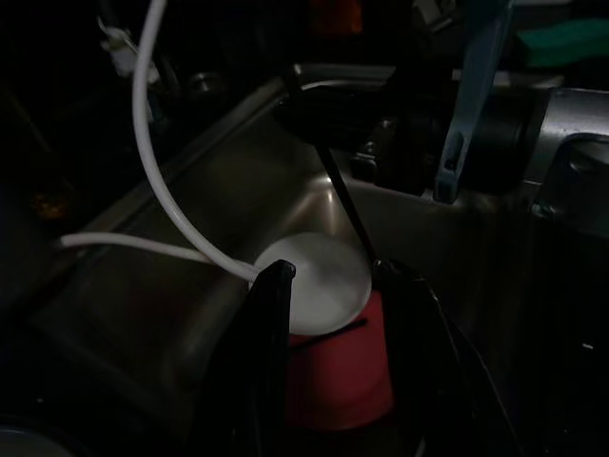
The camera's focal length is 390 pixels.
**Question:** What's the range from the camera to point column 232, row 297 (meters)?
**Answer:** 0.491m

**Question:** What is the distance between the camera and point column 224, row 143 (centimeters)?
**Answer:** 49.0cm

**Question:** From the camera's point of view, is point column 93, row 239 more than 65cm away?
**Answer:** no

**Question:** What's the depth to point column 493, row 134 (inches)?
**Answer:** 6.5in

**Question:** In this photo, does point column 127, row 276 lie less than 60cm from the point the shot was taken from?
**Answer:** yes

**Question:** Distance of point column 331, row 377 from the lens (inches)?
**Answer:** 16.7in

